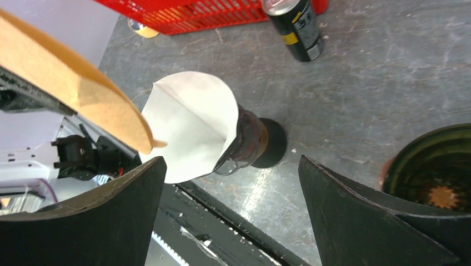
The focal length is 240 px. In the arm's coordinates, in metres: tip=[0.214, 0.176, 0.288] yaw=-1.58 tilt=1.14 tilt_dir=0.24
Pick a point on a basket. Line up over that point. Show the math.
Basket: pixel (175, 16)
Going straight down, the gripper lands at: (313, 172)
Offset right in the image ≈ -0.227 m
Offset up in the image ≈ 0.308 m
Image right, in the arm's axes = (cos(yaw), sin(yaw)) = (cos(-1.58), sin(-1.58)) = (-0.009, -1.000)
Image up, in the arm's axes = (-sin(yaw), cos(yaw)) = (1.000, -0.009)
Move = offset right × image right + offset up × image up = -0.227 × (-0.009, -1.000) + 0.308 × (1.000, -0.009) = (0.310, 0.224) m
Goal = tip + move = (0.214, 0.176) + (0.310, 0.224) = (0.524, 0.400) m
Length of the move = √(0.310² + 0.224²) = 0.382 m
Lined up before the move (within 0.02 m)? 0.382 ≥ 0.02, so no
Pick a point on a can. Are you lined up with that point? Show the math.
Can: pixel (290, 13)
Going straight down, the gripper lands at: (313, 172)
Offset right in the image ≈ 0.012 m, after correcting for the viewing angle (in raw pixels, the point is left of the landing spot)
Offset up in the image ≈ 0.188 m
Image right, in the arm's axes = (cos(yaw), sin(yaw)) = (cos(-1.58), sin(-1.58)) = (-0.009, -1.000)
Image up, in the arm's axes = (-sin(yaw), cos(yaw)) = (1.000, -0.009)
Move = offset right × image right + offset up × image up = 0.012 × (-0.009, -1.000) + 0.188 × (1.000, -0.009) = (0.188, -0.014) m
Goal = tip + move = (0.214, 0.176) + (0.188, -0.014) = (0.402, 0.162) m
Length of the move = √(0.188² + (-0.014)²) = 0.189 m
Lined up (within 0.02 m)? 0.189 ≥ 0.02, so no
